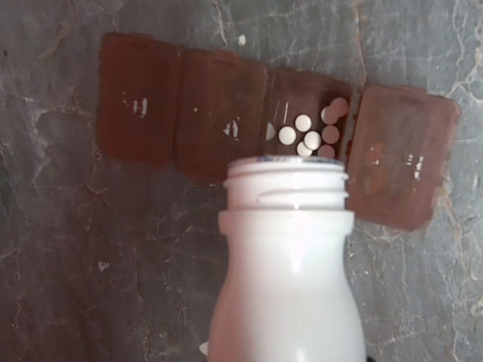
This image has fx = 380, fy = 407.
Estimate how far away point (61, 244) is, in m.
0.174
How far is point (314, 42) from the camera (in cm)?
13.3
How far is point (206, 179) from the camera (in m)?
0.128
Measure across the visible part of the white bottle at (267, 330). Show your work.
Actual size ≈ 3.0 cm
Edge pixels: (210, 330), (362, 330)
Size in pixels = 362 - 210 = 152 px
